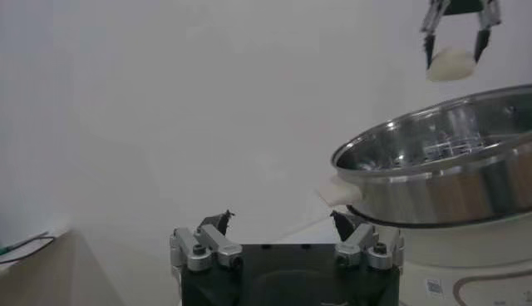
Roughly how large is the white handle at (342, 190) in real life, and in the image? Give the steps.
Real span ~ 4.3 cm
Edges: (327, 203), (351, 184)
Span in the image = sqrt((351 - 327)**2 + (203 - 184)**2) = 31 px
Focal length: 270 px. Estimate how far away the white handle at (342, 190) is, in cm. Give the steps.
Depth = focal length * real span / span in the image = 270 * 4.3 / 31 = 37.5 cm
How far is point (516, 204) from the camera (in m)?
0.263
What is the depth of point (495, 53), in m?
0.707
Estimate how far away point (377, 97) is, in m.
0.702
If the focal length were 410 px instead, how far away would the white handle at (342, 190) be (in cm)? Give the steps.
Depth = focal length * real span / span in the image = 410 * 4.3 / 31 = 56.9 cm
